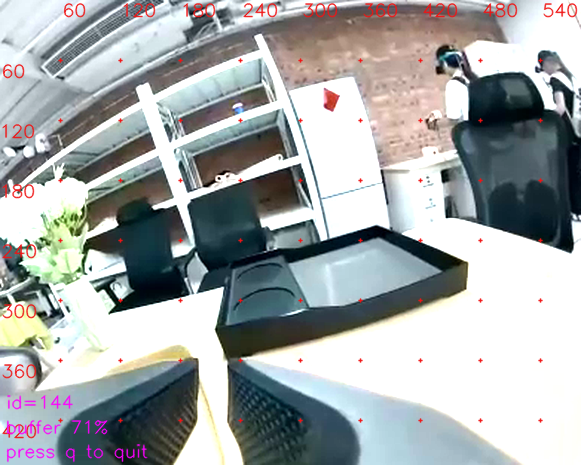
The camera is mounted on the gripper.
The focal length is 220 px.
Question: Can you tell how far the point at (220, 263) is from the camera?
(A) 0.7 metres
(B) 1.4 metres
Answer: (B) 1.4 metres

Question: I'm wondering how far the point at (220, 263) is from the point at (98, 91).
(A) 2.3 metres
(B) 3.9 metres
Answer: (A) 2.3 metres

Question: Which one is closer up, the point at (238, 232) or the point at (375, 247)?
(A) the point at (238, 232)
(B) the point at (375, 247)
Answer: (B) the point at (375, 247)

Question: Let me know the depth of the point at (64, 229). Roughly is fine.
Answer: 0.2 metres

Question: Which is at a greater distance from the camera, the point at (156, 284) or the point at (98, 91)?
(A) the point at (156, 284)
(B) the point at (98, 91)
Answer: (B) the point at (98, 91)

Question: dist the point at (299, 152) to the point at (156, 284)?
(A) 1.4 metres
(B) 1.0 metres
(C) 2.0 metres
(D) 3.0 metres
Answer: (A) 1.4 metres

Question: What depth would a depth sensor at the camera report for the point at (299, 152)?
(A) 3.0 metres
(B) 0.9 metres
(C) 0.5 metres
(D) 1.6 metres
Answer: (D) 1.6 metres

